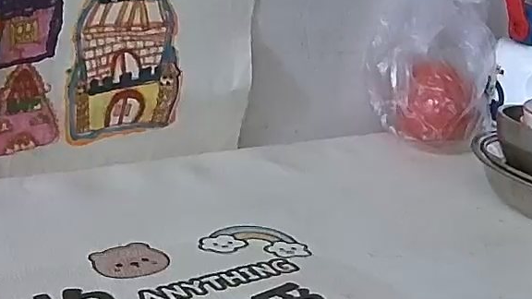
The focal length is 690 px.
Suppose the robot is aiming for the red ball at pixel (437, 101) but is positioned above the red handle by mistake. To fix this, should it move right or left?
left

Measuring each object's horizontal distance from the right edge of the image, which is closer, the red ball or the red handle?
the red handle

